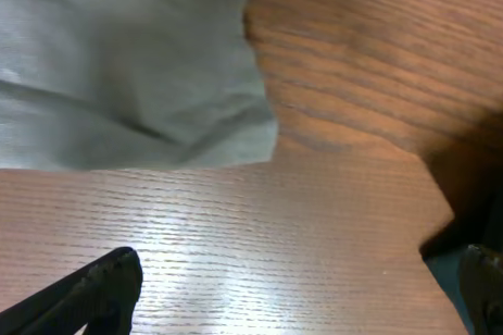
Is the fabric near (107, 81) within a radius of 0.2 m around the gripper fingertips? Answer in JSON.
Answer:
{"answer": true}
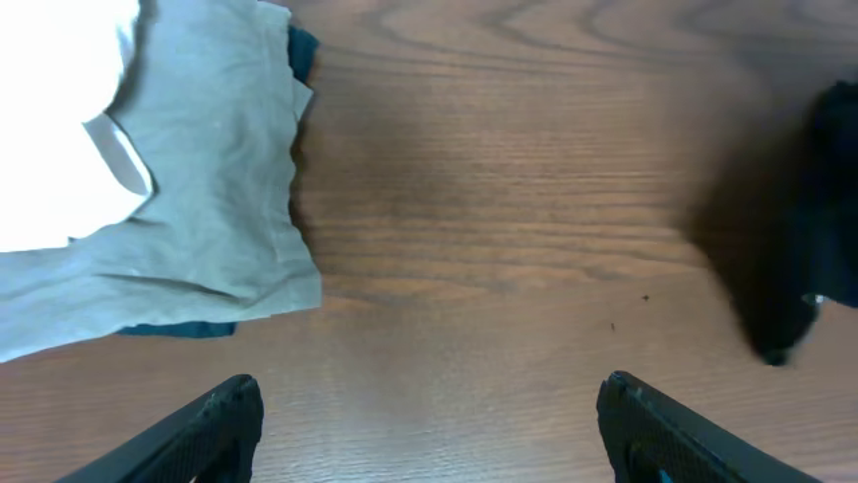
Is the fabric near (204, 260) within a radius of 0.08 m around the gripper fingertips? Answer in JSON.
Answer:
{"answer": false}
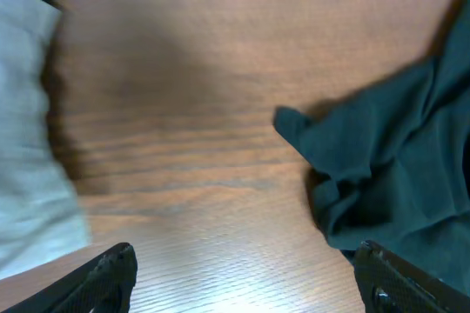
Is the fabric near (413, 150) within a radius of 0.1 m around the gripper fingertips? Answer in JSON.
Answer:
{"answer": false}
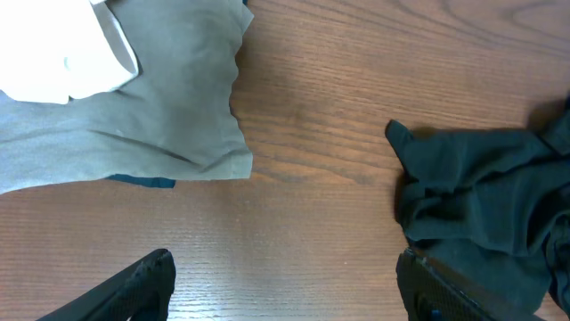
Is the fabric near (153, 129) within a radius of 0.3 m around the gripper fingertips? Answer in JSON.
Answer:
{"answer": true}
